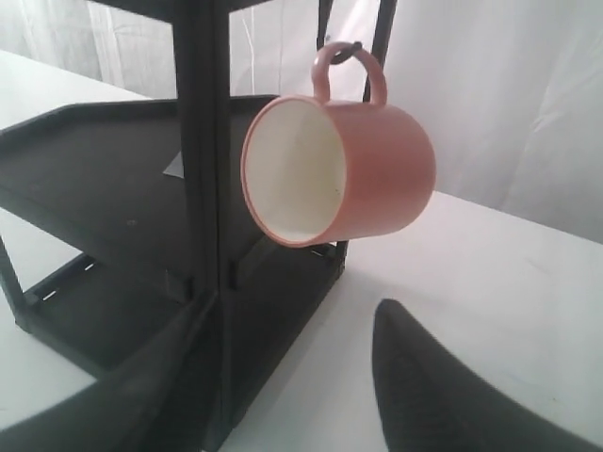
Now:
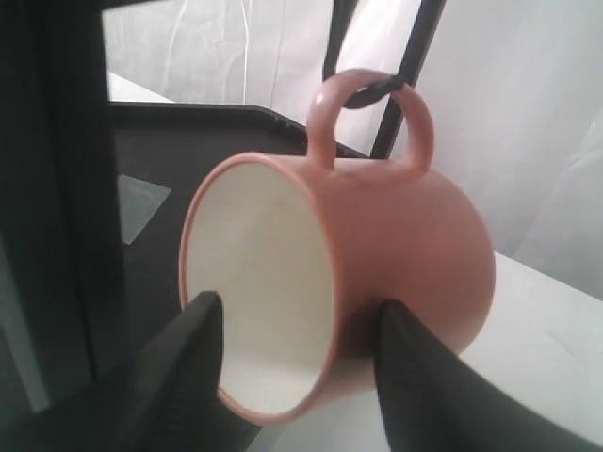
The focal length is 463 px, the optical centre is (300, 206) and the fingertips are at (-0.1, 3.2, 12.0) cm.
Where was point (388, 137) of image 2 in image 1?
[368, 97]
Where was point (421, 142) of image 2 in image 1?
[379, 88]
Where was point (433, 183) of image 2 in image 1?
[391, 111]
